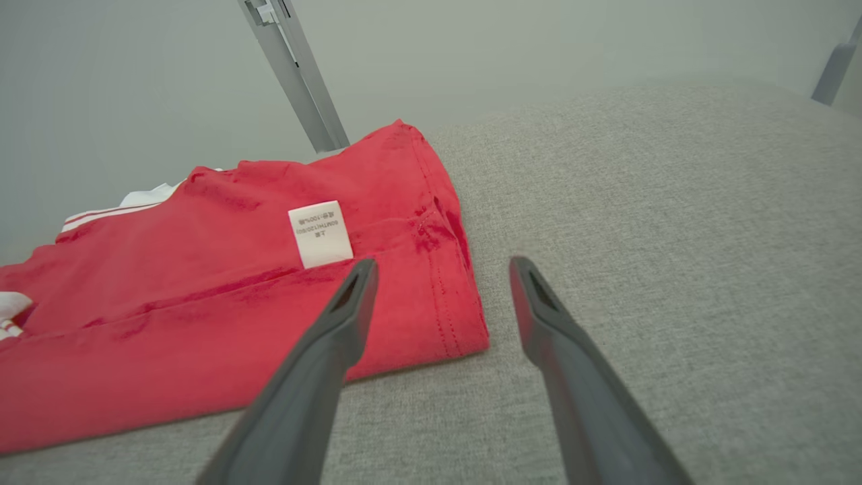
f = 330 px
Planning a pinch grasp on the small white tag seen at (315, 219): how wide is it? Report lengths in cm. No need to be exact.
3
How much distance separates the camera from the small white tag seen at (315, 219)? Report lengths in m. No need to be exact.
0.18
